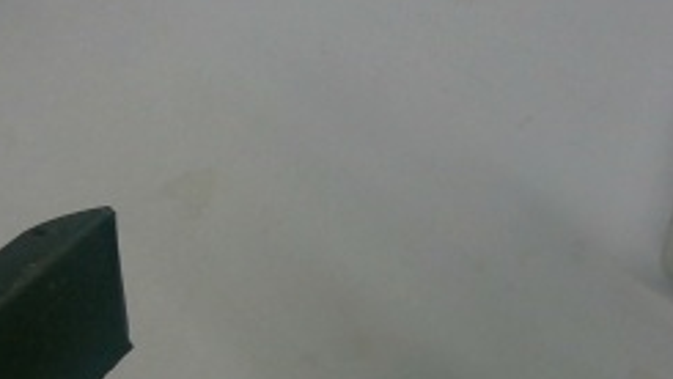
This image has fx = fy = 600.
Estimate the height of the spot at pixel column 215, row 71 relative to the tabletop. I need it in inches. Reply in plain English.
Its height is 0.0 inches.
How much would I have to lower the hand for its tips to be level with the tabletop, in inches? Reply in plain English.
The drop is 3.6 inches.
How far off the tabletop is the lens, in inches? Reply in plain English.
It's 7.6 inches up.
